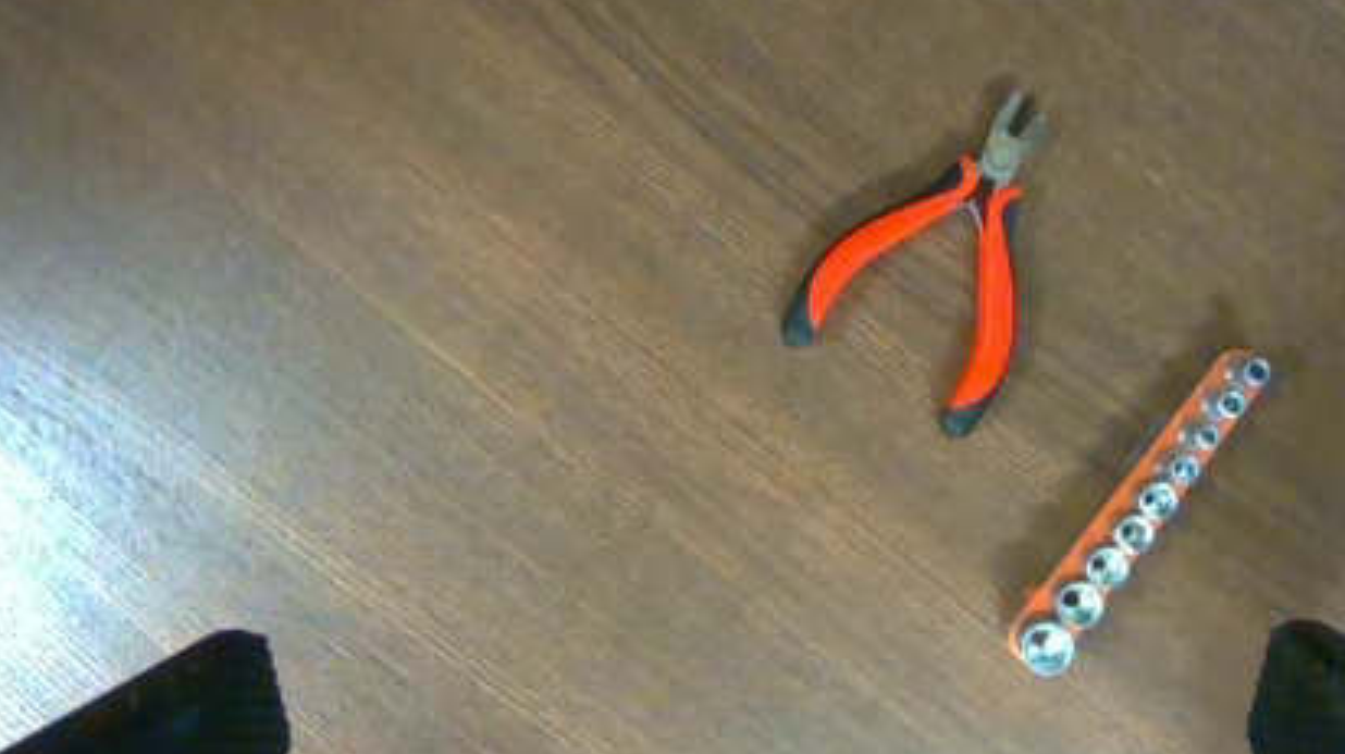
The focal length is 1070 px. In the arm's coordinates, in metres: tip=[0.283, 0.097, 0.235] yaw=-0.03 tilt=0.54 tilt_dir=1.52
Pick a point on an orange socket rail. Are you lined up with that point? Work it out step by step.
Orange socket rail: pixel (1069, 602)
Where the gripper would land: (760, 479)
Offset right in the image: about 0.096 m
Offset up in the image: about -0.036 m
Image right, in the arm's axes = (cos(yaw), sin(yaw)) = (cos(-0.03), sin(-0.03)) = (1.000, -0.030)
Image up, in the arm's axes = (-sin(yaw), cos(yaw)) = (0.030, 1.000)
Move = offset right * image right + offset up * image up = 0.096 * (1.000, -0.030) + (-0.036) * (0.030, 1.000) = (0.095, -0.039) m
Target = tip + move = (0.283, 0.097) + (0.095, -0.039) = (0.378, 0.058) m
Distance to move = sqrt(0.095^2 + (-0.039)^2) = 0.103 m
Lined up (within 0.02 m)? 0.103 >= 0.02, so no
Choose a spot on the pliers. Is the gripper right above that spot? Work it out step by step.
Pliers: pixel (974, 187)
Where the gripper would land: (760, 479)
Offset right in the image: about 0.067 m
Offset up in the image: about 0.094 m
Image right, in the arm's axes = (cos(yaw), sin(yaw)) = (cos(-0.03), sin(-0.03)) = (1.000, -0.030)
Image up, in the arm's axes = (-sin(yaw), cos(yaw)) = (0.030, 1.000)
Move = offset right * image right + offset up * image up = 0.067 * (1.000, -0.030) + 0.094 * (0.030, 1.000) = (0.070, 0.092) m
Target = tip + move = (0.283, 0.097) + (0.070, 0.092) = (0.353, 0.189) m
Distance to move = sqrt(0.070^2 + 0.092^2) = 0.116 m
Lined up (within 0.02 m)? 0.116 >= 0.02, so no
